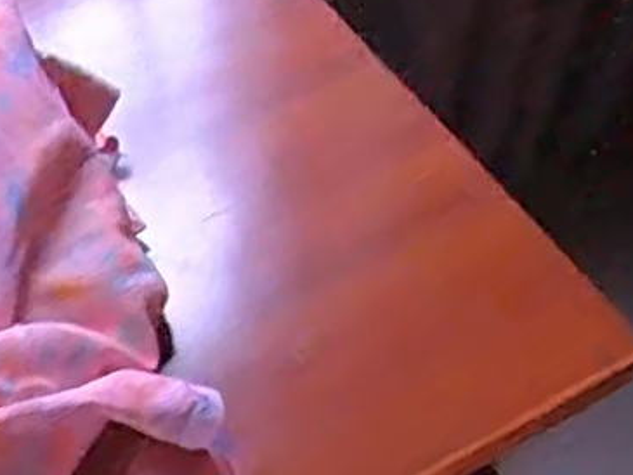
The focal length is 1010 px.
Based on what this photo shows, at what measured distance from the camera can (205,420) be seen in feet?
1.142

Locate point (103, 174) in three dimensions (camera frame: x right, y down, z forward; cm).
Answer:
(-8.6, -2.5, 39.9)

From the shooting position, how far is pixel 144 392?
33.4 centimetres

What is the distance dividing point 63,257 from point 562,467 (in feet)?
0.879

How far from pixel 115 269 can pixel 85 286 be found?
0.049ft

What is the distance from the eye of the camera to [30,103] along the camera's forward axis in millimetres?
382

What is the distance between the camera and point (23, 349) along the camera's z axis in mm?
332

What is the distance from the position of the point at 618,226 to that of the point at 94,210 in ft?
0.671

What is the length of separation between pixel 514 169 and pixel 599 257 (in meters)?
0.052

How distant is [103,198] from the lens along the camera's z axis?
15.55 inches

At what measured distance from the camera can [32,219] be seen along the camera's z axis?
365 mm

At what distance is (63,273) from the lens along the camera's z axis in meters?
0.373

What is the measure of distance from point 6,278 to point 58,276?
0.022 m

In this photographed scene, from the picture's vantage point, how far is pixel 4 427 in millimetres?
302

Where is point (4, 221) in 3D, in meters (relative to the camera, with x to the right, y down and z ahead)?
(-0.114, -0.006, 0.358)

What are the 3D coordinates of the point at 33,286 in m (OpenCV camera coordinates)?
(-0.104, 0.018, 0.363)

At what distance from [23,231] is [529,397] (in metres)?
0.269

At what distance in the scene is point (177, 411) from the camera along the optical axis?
0.340m
